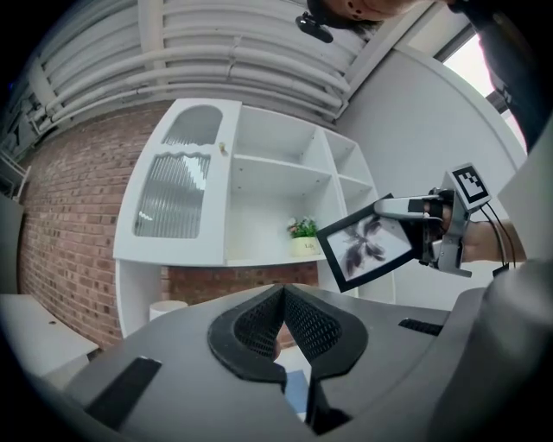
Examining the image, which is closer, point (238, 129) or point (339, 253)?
point (339, 253)

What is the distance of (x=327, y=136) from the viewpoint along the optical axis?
63.7 cm

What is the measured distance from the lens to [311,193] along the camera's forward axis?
0.645 meters

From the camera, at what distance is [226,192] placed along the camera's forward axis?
0.324 metres

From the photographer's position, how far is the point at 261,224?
23.41 inches

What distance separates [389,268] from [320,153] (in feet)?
1.898

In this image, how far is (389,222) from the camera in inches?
6.76

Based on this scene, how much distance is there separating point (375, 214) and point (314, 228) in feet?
1.303

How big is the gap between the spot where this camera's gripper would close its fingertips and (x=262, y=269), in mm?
539

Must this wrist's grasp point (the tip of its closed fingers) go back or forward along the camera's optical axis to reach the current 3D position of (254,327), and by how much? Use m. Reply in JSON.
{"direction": "back", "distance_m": 0.043}

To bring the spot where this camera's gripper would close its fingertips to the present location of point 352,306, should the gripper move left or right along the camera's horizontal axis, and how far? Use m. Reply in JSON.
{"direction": "right", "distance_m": 0.036}

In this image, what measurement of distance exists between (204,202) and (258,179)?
0.865 feet

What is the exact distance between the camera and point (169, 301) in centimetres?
31.4

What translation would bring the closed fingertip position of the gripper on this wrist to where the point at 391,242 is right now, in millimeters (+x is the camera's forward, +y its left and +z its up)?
(54, -165, 19)

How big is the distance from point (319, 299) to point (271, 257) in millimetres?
507

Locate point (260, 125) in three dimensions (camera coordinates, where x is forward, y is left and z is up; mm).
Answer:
(570, 94, 475)

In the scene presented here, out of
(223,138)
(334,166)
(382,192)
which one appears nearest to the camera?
(223,138)

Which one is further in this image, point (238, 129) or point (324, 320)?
point (238, 129)

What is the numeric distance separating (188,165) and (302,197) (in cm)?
53.9

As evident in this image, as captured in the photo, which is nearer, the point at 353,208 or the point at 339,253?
the point at 339,253

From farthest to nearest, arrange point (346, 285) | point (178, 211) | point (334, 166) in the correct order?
point (334, 166) → point (178, 211) → point (346, 285)

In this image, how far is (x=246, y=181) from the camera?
0.512 m

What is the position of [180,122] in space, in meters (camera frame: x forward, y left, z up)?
(0.337, 0.357, 0.354)

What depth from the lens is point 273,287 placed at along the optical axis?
0.324 ft

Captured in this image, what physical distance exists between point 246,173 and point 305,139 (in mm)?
448

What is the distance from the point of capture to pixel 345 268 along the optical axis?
18.8 cm

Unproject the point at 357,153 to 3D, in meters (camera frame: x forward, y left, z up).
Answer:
(0.687, -0.481, 0.414)
